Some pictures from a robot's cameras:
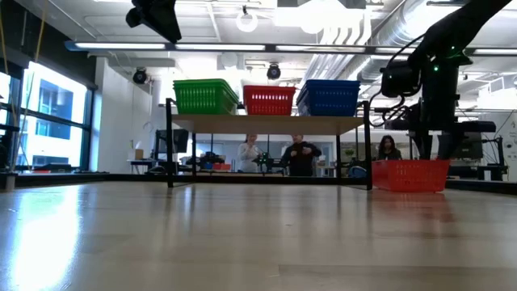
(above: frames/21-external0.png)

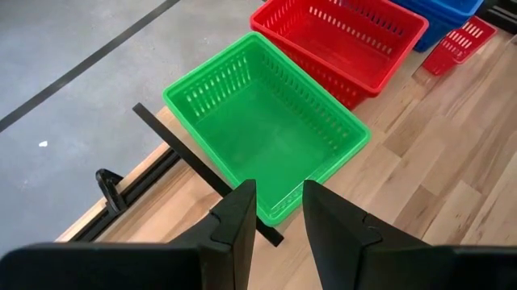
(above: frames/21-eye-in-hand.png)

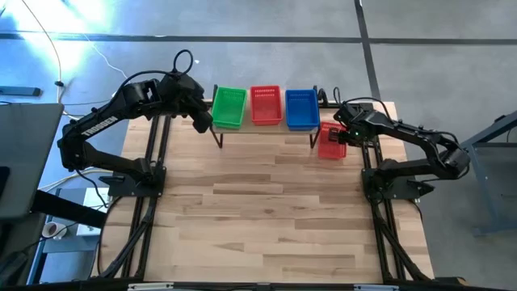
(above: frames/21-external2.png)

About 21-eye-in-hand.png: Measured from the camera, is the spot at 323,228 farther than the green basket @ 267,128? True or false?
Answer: False
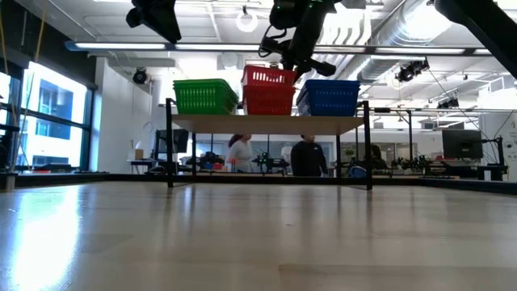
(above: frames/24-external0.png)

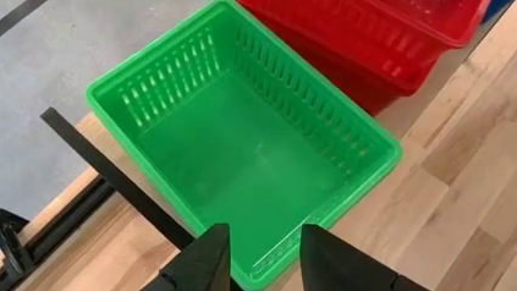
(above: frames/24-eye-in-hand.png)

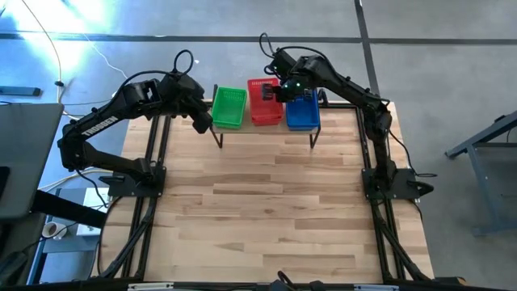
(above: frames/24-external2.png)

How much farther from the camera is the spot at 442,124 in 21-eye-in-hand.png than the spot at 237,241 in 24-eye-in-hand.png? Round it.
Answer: 19cm
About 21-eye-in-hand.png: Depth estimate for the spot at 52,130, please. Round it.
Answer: 145cm
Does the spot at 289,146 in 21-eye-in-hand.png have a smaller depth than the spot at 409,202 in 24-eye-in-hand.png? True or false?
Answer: True
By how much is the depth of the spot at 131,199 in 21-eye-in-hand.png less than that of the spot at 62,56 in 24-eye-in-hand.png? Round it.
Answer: 117cm
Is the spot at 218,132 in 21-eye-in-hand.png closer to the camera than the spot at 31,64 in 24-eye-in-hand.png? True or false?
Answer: True
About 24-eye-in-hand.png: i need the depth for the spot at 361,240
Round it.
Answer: 42cm
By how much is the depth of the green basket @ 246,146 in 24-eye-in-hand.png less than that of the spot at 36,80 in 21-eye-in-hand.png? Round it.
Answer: 129cm
